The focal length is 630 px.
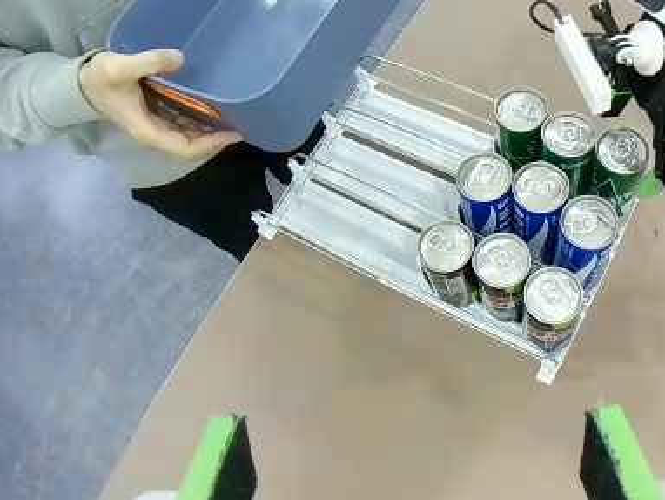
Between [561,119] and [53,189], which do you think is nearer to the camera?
[561,119]

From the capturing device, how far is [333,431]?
2.111ft

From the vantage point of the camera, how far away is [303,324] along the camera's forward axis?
27.39 inches

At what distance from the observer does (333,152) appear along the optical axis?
2.496 feet

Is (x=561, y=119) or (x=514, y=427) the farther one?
(x=514, y=427)

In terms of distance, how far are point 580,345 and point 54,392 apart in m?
1.655

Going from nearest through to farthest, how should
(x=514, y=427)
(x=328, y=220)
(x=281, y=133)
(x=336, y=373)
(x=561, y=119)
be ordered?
(x=281, y=133) → (x=561, y=119) → (x=514, y=427) → (x=336, y=373) → (x=328, y=220)

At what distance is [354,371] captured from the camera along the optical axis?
0.661 m

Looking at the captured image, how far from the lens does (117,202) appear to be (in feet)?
6.480

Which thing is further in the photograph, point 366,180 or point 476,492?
point 366,180

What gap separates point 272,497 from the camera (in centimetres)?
63.5

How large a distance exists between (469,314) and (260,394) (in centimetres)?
24.5

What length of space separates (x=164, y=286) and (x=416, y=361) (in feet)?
4.267

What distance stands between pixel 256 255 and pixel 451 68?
339mm

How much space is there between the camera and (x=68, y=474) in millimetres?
1660

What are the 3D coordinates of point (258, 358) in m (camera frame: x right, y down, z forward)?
(-0.085, 0.121, 0.696)

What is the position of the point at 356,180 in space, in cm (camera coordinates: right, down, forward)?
(2.7, -8.2, 73.9)

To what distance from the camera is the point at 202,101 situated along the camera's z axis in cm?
47.1

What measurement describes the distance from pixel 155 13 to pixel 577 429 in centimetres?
57.5

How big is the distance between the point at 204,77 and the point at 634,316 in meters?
0.498

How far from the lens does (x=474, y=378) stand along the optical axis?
0.623 m

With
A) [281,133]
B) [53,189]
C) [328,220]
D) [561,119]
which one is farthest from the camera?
[53,189]

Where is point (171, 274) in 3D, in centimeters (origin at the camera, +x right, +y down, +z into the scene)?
(-47.8, 7.3, 181.8)
